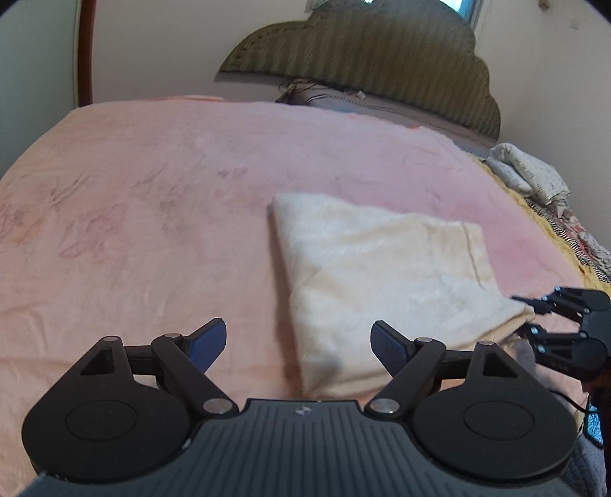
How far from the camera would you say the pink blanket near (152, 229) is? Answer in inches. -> 11.2 inches.
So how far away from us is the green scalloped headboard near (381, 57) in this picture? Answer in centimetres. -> 131.6 centimetres.
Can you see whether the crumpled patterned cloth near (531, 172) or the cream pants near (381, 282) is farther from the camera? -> The crumpled patterned cloth.
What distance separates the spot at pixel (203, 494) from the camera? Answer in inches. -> 1.4 inches.
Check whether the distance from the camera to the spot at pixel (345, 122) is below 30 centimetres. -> No.
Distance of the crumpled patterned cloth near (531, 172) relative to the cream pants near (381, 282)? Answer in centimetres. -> 110.6 centimetres.
